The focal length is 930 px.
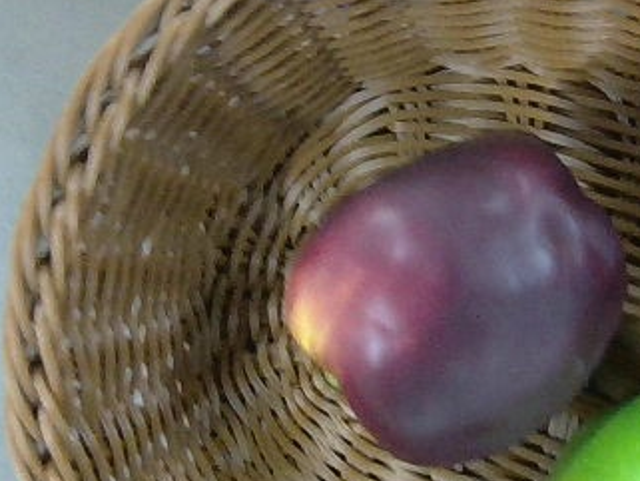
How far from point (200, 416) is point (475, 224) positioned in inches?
4.57

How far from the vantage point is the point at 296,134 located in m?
0.277

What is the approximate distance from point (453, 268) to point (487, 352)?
21mm

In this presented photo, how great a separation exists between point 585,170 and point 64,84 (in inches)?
6.44

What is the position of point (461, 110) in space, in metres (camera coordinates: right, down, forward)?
(0.042, -0.038, 0.273)

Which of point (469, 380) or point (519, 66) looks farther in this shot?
point (519, 66)

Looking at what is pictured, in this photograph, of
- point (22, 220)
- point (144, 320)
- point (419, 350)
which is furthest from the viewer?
point (144, 320)

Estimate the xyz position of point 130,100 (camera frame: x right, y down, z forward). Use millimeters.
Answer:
(-44, -33, 226)

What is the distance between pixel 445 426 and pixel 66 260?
100 millimetres

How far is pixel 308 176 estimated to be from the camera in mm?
277

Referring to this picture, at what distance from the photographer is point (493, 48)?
0.262 metres

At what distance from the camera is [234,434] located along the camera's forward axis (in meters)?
0.290

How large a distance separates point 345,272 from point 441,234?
0.079ft

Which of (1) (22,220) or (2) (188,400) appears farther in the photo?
(2) (188,400)

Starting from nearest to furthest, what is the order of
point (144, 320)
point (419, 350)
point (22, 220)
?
1. point (419, 350)
2. point (22, 220)
3. point (144, 320)

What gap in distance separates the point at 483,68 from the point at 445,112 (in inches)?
0.66

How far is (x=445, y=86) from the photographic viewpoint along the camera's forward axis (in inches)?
10.73

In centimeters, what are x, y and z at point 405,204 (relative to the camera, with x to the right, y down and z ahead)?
(2.0, -0.8, 21.6)

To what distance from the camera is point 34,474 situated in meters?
0.236

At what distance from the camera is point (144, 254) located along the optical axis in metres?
0.258

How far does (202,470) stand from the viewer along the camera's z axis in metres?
0.277

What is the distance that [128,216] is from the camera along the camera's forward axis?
0.813ft
